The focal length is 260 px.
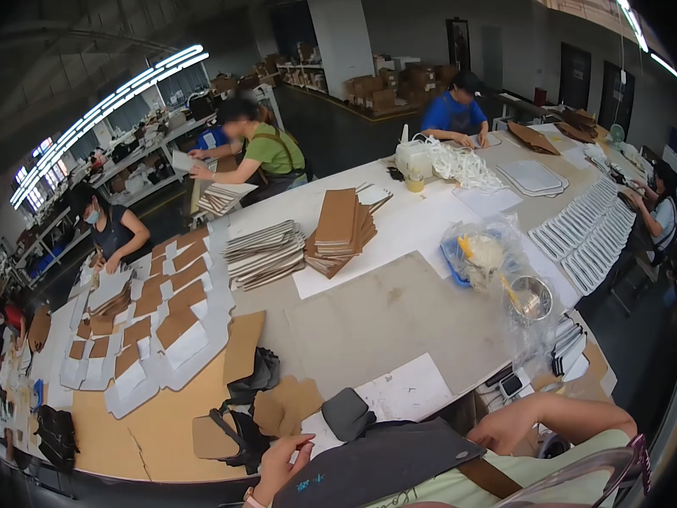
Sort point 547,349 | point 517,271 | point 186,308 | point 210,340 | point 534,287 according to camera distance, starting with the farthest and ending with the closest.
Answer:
point 186,308 > point 210,340 > point 517,271 > point 534,287 > point 547,349

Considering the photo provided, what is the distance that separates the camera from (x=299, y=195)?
4.470 feet

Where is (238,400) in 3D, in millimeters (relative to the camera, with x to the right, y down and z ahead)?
(-302, 447, 664)

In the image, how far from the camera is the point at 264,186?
1457 millimetres

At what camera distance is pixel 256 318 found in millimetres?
844

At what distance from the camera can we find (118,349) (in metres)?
0.826

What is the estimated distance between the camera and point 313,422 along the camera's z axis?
23.62 inches

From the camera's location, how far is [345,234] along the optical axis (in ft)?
2.845

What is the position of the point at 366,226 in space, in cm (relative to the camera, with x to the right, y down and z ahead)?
(10.5, -10.3, 97.3)

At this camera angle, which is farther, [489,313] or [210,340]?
[210,340]

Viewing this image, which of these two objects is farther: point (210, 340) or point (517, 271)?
point (210, 340)

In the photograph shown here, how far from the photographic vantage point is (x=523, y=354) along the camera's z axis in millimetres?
575

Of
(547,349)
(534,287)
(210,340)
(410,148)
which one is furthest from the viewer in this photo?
(410,148)

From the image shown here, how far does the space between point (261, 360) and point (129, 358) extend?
0.695 m

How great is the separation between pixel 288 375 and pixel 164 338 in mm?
570

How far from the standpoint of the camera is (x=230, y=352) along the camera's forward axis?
751mm

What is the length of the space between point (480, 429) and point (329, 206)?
2.799 feet

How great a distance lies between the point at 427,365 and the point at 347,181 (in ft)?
3.288

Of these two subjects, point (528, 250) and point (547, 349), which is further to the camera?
point (528, 250)

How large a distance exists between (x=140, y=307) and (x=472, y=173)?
5.878ft

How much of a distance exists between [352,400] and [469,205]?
0.966m

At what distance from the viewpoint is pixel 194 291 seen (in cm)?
99.4

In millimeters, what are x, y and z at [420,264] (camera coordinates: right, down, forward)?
(300, 36, 918)
